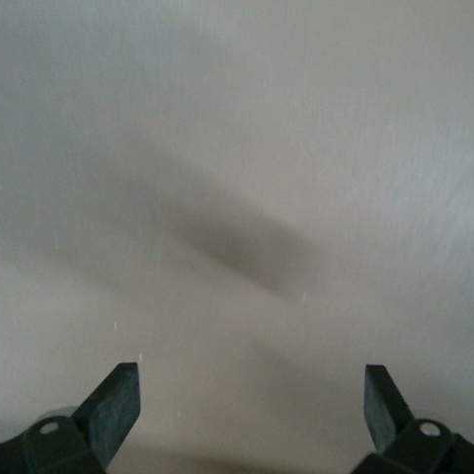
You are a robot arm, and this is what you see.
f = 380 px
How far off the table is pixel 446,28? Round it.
It's 0 cm up.
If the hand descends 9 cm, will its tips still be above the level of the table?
no
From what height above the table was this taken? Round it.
It's 20 cm up.
